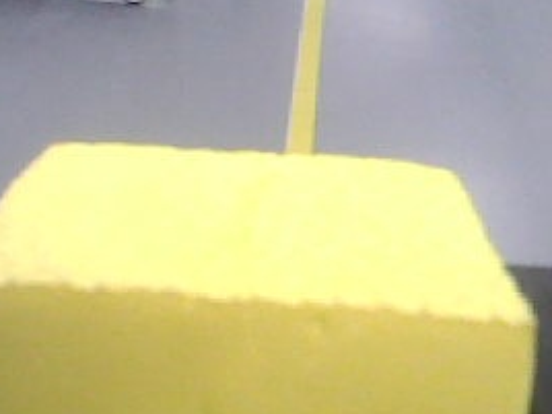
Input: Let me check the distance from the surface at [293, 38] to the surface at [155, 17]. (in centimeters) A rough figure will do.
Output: My estimate is 34 cm.
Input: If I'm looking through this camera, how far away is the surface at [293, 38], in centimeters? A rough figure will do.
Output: Close to 246 cm.
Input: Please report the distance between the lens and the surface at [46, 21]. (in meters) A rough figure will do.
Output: Roughly 2.40 m from the viewpoint.
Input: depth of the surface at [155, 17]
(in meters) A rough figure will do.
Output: It's 2.47 m away.
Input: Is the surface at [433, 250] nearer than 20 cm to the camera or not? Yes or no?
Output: Yes.
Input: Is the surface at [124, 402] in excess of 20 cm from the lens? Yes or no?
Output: No.
